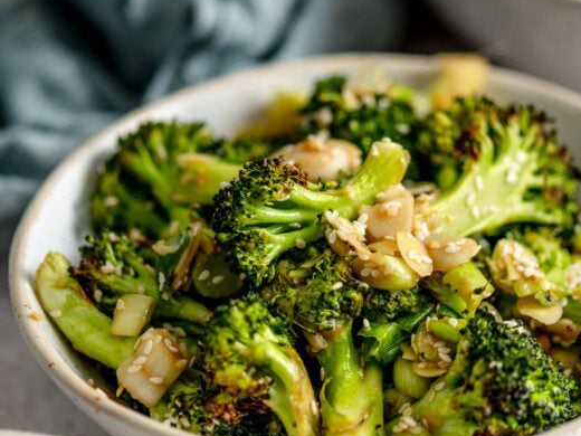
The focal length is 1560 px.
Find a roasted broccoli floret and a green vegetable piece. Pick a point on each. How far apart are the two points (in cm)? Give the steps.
Roasted broccoli floret: at (335, 351), depth ≈ 36.9 cm
Green vegetable piece: at (78, 313), depth ≈ 38.5 cm
Gap in the image plane ≈ 6.4 cm
Depth gap = 38.5 - 36.9 = 1.6 cm
Straight-line distance = √(gap in the image plane² + depth gap²) = √(6.4² + 1.6²) = 6.6 cm
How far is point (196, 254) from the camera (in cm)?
38.8
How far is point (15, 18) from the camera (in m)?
0.54
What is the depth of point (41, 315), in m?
0.38
